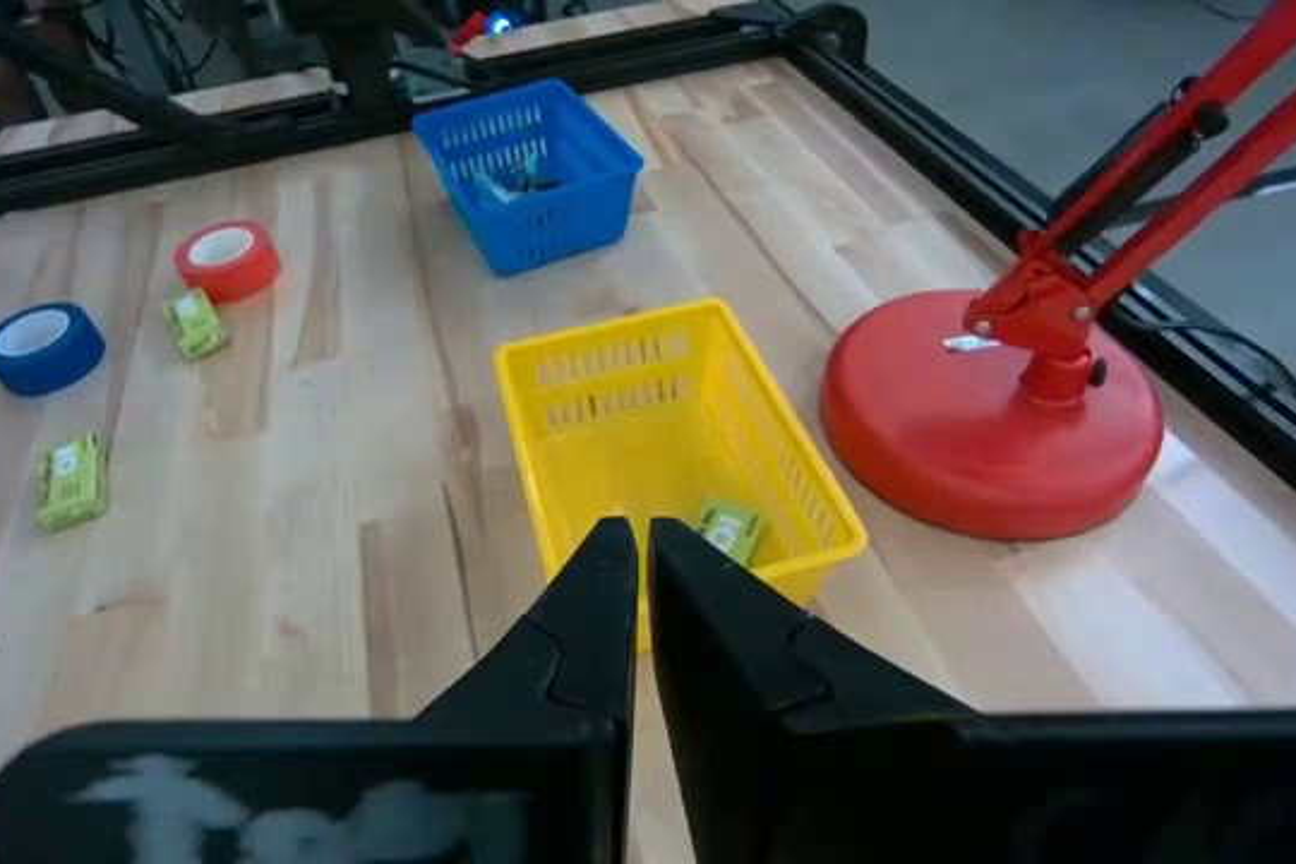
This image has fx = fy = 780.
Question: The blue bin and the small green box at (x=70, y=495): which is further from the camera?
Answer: The blue bin.

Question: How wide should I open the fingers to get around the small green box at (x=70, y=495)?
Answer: Around 1.3 inches.

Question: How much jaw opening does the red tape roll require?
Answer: Around 2.2 inches.

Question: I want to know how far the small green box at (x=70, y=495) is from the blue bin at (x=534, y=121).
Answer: Around 14.8 inches.

